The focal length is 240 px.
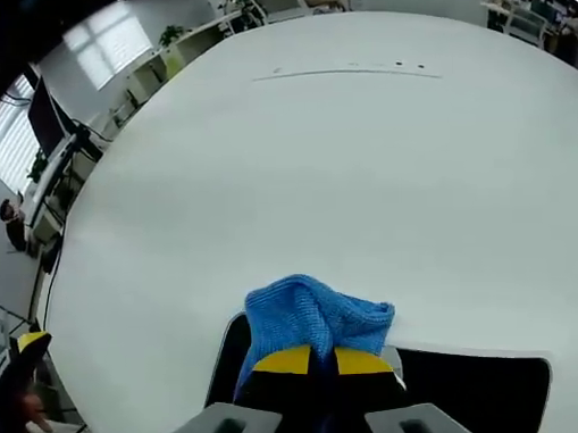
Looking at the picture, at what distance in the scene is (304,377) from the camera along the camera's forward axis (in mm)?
72

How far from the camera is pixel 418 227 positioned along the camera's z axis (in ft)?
0.48

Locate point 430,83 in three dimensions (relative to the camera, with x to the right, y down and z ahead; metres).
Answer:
(0.178, -0.181, 0.236)

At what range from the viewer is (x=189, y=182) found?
24.5 cm

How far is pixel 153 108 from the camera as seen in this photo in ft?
1.57

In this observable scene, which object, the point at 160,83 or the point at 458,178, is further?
the point at 160,83

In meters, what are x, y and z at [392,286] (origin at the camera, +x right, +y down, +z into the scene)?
(0.063, 0.042, 0.130)

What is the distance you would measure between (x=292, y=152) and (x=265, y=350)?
0.17 m

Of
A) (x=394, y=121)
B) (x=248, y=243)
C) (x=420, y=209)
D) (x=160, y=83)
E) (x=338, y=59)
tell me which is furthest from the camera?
(x=160, y=83)

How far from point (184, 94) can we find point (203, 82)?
0.05 meters

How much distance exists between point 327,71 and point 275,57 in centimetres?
16.2

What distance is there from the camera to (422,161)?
0.567ft

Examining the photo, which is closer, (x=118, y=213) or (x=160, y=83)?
(x=118, y=213)

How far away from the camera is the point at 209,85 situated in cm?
41.2

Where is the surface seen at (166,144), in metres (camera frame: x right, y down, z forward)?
(-0.189, -0.113, 0.322)

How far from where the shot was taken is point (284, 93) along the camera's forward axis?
0.29 m

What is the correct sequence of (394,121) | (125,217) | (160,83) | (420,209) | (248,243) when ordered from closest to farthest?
(420,209)
(248,243)
(394,121)
(125,217)
(160,83)

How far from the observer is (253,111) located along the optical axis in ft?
0.94

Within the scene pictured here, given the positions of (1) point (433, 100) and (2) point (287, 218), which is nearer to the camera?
(2) point (287, 218)

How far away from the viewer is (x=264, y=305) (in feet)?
0.39

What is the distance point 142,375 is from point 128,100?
4814mm

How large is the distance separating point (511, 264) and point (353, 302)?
0.401ft

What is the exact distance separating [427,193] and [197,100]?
409 mm
